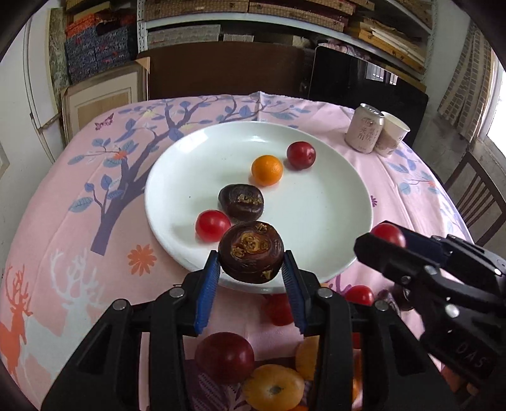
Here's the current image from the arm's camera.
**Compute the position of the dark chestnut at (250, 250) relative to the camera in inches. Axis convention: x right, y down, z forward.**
[0.0, 1.0, 4.4]

